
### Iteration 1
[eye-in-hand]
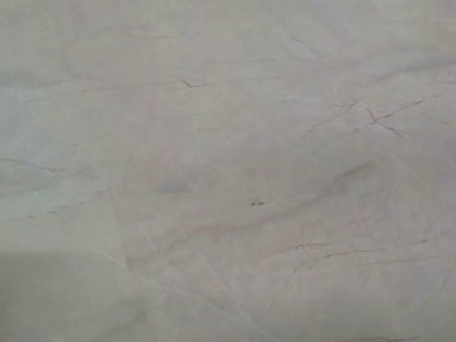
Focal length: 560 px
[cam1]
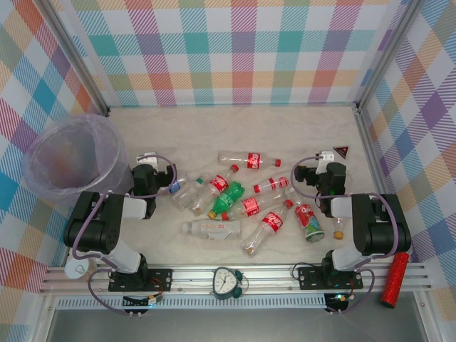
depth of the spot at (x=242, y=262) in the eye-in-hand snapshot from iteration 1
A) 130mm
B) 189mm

B)


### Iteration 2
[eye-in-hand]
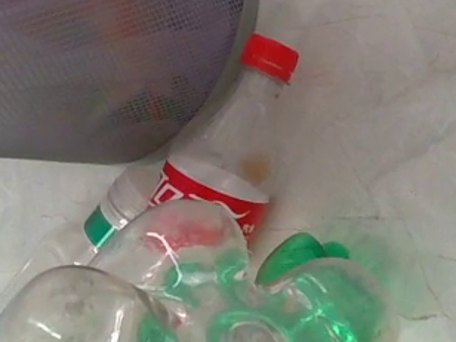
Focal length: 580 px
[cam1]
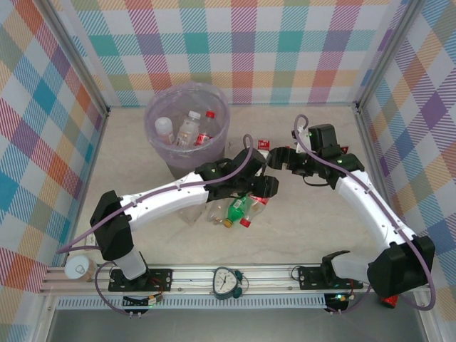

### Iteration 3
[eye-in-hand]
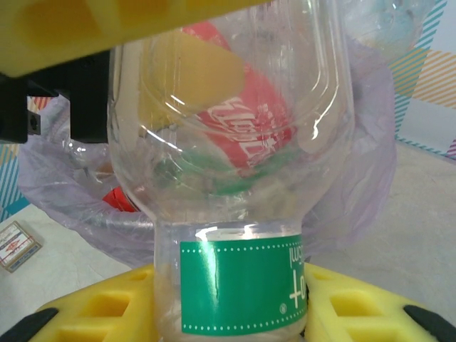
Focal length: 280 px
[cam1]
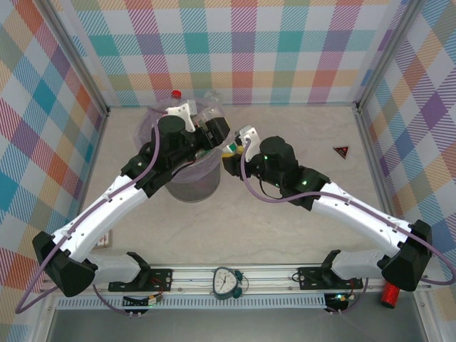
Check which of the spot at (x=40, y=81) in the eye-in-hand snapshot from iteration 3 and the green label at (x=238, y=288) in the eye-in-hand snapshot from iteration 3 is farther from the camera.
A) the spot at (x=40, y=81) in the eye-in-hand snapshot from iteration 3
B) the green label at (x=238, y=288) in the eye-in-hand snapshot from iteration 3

A)

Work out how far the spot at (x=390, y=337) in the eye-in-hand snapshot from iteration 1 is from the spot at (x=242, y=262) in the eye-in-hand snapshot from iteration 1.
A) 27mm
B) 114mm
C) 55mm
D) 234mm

C)

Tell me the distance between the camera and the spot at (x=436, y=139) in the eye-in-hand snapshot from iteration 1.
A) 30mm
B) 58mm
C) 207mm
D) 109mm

C)

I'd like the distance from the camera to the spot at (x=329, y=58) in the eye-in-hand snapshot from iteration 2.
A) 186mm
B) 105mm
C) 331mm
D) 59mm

C)

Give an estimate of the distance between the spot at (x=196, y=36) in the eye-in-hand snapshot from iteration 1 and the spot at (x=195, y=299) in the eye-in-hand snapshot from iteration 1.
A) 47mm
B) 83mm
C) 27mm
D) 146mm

D)

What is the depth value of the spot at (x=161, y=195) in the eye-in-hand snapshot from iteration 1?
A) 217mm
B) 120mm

A)

